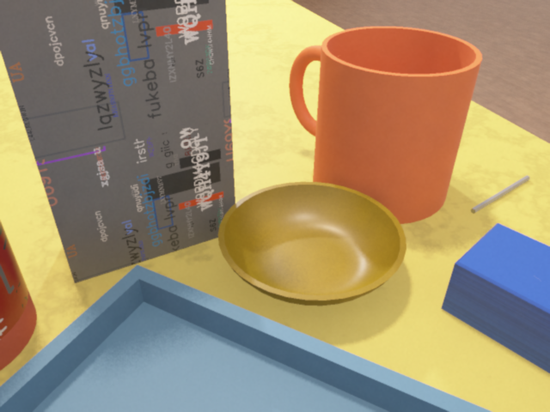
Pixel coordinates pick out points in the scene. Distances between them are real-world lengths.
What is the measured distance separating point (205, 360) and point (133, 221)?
8.1cm

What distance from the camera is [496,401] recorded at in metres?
0.197

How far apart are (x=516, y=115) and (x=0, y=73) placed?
2.145 meters

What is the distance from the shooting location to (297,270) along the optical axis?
252 mm

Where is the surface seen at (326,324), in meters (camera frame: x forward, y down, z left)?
(0.229, 0.056, -0.024)

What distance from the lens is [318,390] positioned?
19.7cm

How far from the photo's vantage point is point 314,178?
0.317m

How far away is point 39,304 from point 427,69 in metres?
0.263

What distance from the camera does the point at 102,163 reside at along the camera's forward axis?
0.221m

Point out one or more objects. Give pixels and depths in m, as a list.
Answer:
- mug (388, 113): 0.252 m
- bowl (312, 243): 0.271 m

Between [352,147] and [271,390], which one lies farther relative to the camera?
[352,147]

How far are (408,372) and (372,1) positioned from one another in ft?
13.431

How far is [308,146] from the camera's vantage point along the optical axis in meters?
0.371

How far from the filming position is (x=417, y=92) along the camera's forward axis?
24.3 cm

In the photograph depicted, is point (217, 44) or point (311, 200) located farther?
point (311, 200)

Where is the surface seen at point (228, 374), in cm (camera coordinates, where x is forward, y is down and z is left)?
(20.2, 7.0, 2.0)

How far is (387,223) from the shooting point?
26.1 cm

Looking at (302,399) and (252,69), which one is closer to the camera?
(302,399)
